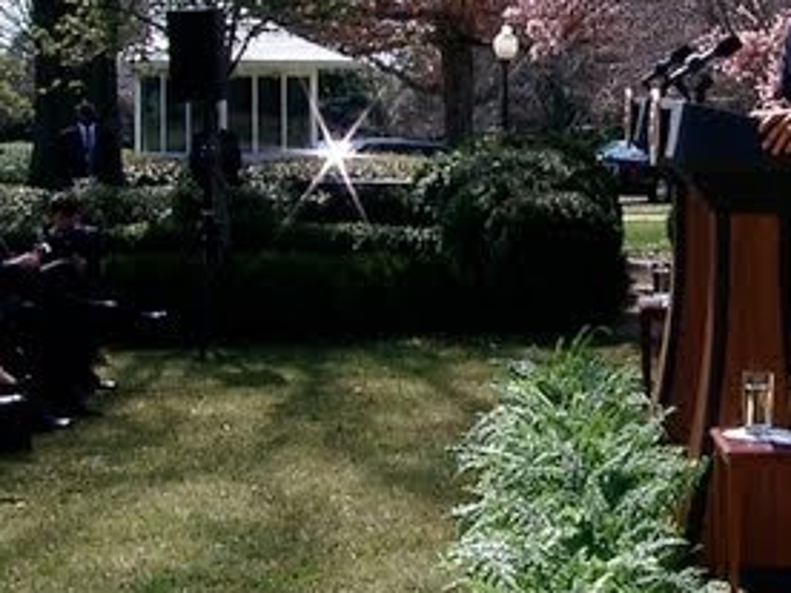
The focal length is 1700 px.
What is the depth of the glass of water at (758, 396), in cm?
425.8
